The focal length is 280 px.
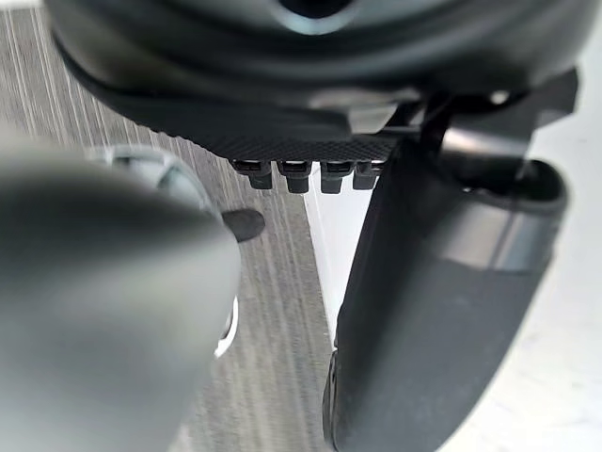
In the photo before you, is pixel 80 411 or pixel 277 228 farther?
pixel 277 228

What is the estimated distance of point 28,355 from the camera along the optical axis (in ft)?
0.13

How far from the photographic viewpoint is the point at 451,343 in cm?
4.9

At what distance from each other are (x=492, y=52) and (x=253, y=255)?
0.56 meters

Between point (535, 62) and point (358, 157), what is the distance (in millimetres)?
40

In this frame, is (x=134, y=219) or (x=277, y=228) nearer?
(x=134, y=219)

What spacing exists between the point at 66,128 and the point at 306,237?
19.33 inches

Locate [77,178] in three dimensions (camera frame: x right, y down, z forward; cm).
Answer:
(-5.9, -1.5, 6.8)

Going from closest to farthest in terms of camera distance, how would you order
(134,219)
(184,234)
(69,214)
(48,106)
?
(69,214)
(134,219)
(184,234)
(48,106)

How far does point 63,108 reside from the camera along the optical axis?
504 mm

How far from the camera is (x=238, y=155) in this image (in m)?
0.08

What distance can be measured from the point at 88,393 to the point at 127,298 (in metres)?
0.02

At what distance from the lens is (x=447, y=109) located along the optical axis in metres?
0.05

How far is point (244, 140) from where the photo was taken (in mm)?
64

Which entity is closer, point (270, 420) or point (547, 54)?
point (547, 54)

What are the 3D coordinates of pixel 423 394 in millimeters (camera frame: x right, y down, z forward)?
(21, 29, 54)

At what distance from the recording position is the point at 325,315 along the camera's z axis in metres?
0.61

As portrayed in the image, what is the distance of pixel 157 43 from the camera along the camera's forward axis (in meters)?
0.04

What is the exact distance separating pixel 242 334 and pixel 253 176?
50.7 cm

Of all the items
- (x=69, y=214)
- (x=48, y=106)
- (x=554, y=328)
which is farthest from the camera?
(x=48, y=106)

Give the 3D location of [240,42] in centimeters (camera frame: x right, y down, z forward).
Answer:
(-1.1, -2.8, 3.9)

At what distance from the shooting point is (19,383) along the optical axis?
0.124 ft

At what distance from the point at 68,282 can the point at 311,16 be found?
60 mm
